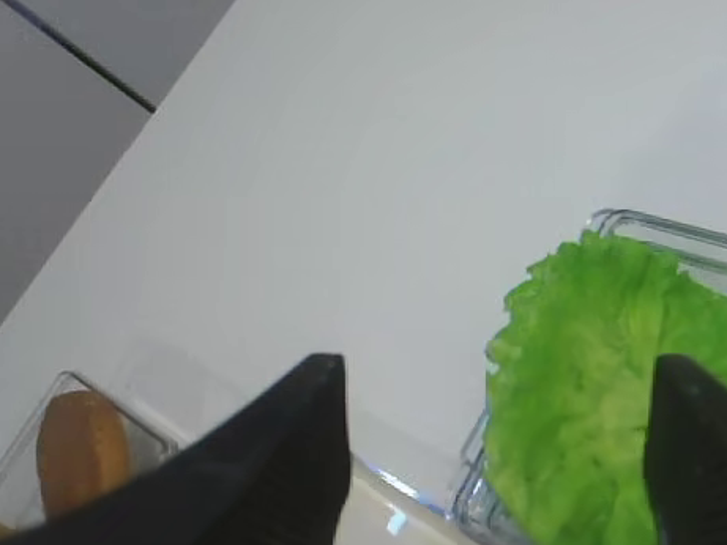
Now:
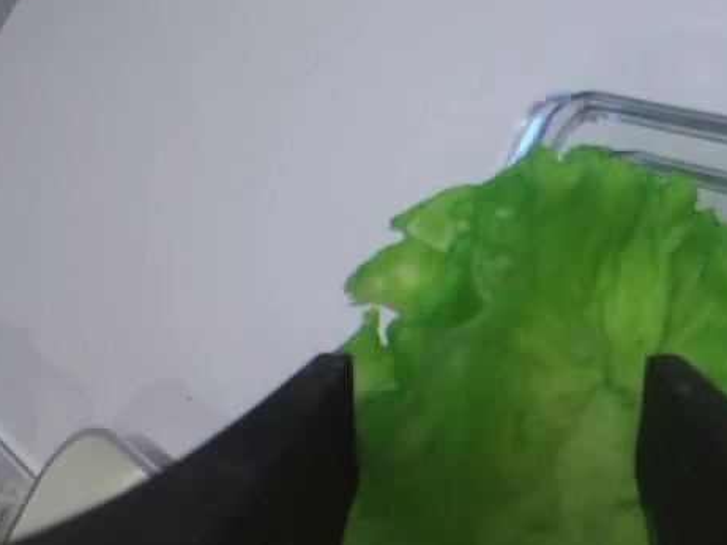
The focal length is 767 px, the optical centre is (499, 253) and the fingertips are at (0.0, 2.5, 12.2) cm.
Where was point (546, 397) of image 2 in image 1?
[593, 363]
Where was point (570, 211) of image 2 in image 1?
[605, 263]
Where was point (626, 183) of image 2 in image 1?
[638, 252]
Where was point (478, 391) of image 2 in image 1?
[554, 352]
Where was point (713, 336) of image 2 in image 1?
[687, 339]
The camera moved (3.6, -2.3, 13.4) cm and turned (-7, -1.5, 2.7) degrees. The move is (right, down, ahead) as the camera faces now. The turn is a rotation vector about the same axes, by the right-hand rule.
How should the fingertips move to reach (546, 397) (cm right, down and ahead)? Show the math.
Same point in image 1: (593, 363)
Lens distortion: small
With the camera's turn undone = (593, 363) rotated by (7, 1.5, -2.7) degrees = (615, 264)
Disparity in y = 264 - 397 = -133 px
Pixels from centre = 264 - 253 = 11 px
Depth = (focal length · move down - pixels from centre · move ahead) / disparity = (767 · (-2.3) - 11 · 13.4) / (-133) = (-1764.1 - 147.4) / (-133) = -1911.5 / (-133) = 14.4 cm
Right of the camera = (x - centre x) · depth / focal length = (546 - 499) · 14.4 / 767 = 0.9 cm
Down from the camera = (y - centre y) · depth / focal length = (397 - 253) · 14.4 / 767 = 2.7 cm
From the fingertips = (right, down, depth) - fingertips = (0.9, 2.7, 14.4) - (0.0, 2.5, 12.2) = (0.9, 0.2, 2.2) cm
Between the fingers? no
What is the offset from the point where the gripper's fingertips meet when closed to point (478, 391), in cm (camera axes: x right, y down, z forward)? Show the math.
Same point in image 1: (554, 352)
Lens distortion: small
With the camera's turn undone = (554, 352) rotated by (7, 1.5, -2.7) degrees = (576, 255)
Disparity in y = 255 - 391 = -136 px
Pixels from centre = 255 - 253 = 2 px
Depth = (focal length · move down - pixels from centre · move ahead) / disparity = (767 · (-2.3) - 2 · 13.4) / (-136) = (-1764.1 - 26.8) / (-136) = -1790.9 / (-136) = 13.2 cm
Right of the camera = (x - centre x) · depth / focal length = (478 - 499) · 13.2 / 767 = -0.4 cm
Down from the camera = (y - centre y) · depth / focal length = (391 - 253) · 13.2 / 767 = 2.4 cm
From the fingertips = (right, down, depth) - fingertips = (-0.4, 2.4, 13.2) - (0.0, 2.5, 12.2) = (-0.4, -0.1, 1.0) cm
Between the fingers? maybe
